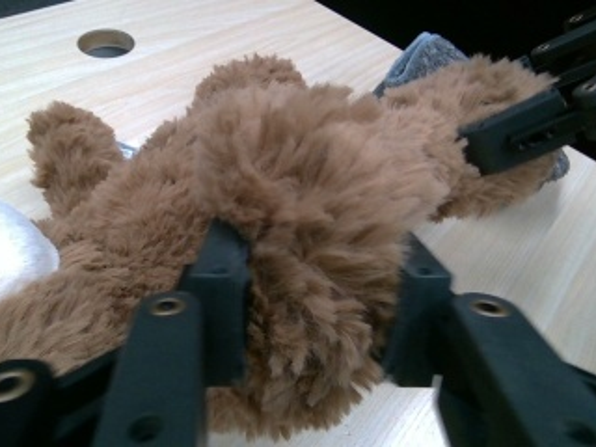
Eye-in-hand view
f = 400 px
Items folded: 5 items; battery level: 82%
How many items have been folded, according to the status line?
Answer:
According to the status line, 5 items have been folded.
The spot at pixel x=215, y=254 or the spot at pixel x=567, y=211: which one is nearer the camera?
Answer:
The spot at pixel x=215, y=254 is closest.
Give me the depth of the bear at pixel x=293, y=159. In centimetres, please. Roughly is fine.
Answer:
The bear at pixel x=293, y=159 sits about 9 cm away.
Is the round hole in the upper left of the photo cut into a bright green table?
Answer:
No, the table with the round hole is a pale wood colour rather than bright green.
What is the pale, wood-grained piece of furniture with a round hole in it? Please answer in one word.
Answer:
Table
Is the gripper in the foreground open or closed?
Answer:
The gripper is open, with its two jaws apart on either side of some fur.
